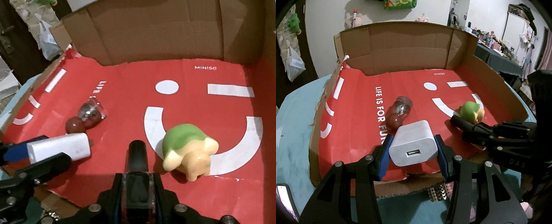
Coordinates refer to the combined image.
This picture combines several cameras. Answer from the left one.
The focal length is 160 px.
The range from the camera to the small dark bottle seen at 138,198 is 8.2 cm.
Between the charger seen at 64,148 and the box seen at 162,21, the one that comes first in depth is the charger.
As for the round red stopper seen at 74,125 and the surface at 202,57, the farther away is the surface at 202,57.
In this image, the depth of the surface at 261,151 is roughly 11.7 cm.
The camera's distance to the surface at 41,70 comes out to 102.0 cm.
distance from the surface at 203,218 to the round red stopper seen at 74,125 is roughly 16.4 cm
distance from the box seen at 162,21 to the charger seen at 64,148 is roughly 22.3 cm
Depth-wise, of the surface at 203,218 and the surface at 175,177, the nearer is the surface at 203,218.
